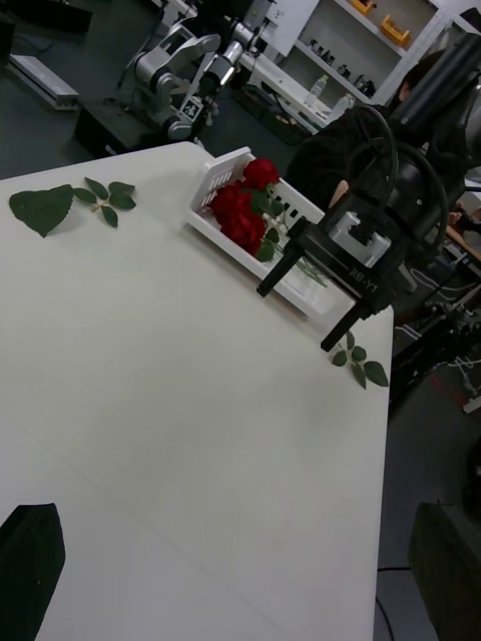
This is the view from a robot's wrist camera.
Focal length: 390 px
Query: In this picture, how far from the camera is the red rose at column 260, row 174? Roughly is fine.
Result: 84 centimetres.
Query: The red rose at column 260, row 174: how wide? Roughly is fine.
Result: 7 centimetres.
